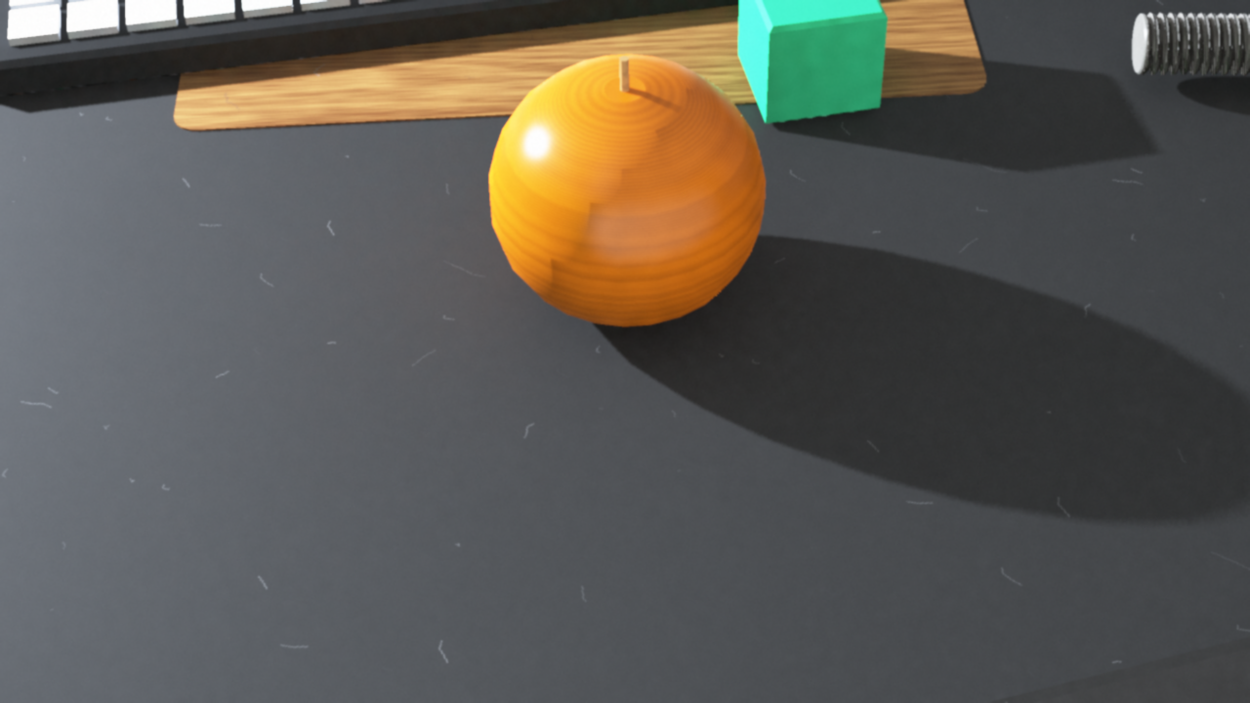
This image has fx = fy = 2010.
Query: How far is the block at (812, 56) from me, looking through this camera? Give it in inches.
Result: 24.5
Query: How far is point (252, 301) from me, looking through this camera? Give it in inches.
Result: 23.1
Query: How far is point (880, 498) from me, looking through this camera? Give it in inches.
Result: 20.8
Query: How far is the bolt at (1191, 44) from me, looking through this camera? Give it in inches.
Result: 24.9
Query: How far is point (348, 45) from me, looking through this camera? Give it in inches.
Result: 26.2
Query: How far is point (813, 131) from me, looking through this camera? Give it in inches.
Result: 25.1
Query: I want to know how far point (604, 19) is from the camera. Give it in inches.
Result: 26.7
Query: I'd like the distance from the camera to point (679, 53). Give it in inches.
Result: 26.2
